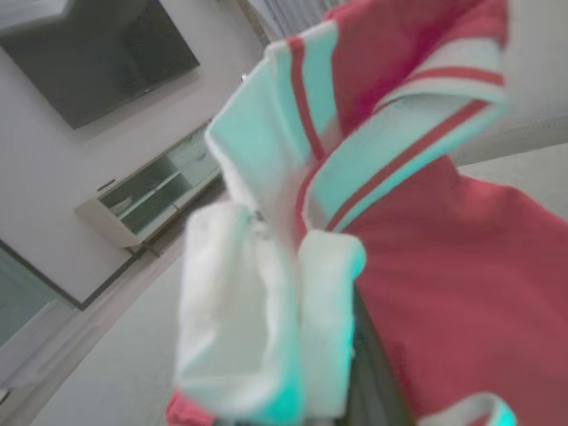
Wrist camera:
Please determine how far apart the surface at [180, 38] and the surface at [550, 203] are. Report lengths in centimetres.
287.4 cm
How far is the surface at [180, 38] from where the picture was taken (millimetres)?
2500 mm
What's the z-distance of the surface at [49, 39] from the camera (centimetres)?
191.2 cm
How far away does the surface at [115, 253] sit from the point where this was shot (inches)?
81.2 in
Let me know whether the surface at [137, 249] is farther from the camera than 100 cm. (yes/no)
yes
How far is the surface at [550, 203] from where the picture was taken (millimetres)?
182 mm
